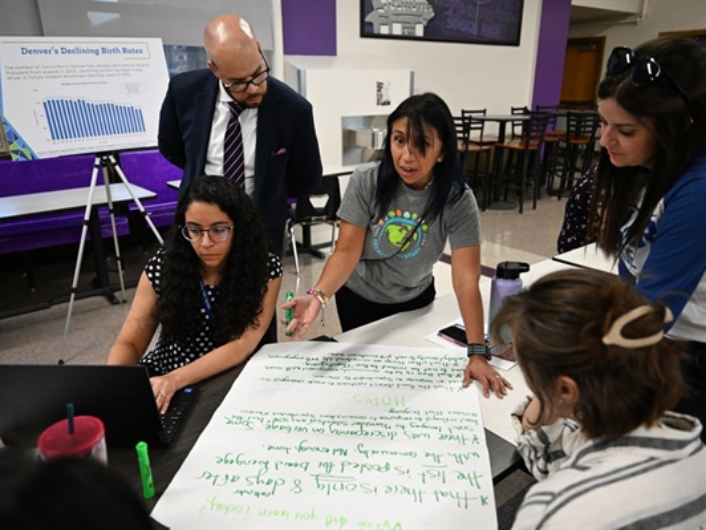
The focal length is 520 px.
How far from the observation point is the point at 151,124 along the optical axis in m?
3.66

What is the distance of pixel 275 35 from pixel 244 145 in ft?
11.6

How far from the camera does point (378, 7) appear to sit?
5.73 meters

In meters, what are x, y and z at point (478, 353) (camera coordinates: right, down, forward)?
(0.30, 0.21, 1.25)

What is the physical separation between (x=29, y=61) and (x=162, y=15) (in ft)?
4.56

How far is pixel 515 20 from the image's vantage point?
7.19 meters

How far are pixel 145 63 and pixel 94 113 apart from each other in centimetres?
52

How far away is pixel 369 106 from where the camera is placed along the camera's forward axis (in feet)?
18.0

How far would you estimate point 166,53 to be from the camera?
456 centimetres

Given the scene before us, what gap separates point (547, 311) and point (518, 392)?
0.50 m

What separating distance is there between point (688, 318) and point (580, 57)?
435 inches

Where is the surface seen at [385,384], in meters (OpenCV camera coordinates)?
(0.07, 0.27, 1.17)

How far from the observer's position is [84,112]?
11.0 ft

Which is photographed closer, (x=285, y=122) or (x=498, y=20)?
(x=285, y=122)

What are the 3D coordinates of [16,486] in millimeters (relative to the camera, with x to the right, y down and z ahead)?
(-259, 170, 395)

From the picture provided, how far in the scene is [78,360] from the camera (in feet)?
9.04

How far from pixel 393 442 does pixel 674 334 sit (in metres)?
0.63

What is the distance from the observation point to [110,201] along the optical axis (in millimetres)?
3126

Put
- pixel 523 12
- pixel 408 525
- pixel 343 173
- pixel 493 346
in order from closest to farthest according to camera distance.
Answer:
pixel 408 525, pixel 493 346, pixel 343 173, pixel 523 12

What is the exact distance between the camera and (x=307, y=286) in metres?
3.83

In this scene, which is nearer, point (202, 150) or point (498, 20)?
point (202, 150)

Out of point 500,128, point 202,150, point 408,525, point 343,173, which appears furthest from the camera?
point 500,128

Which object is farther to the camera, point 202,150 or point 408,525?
point 202,150
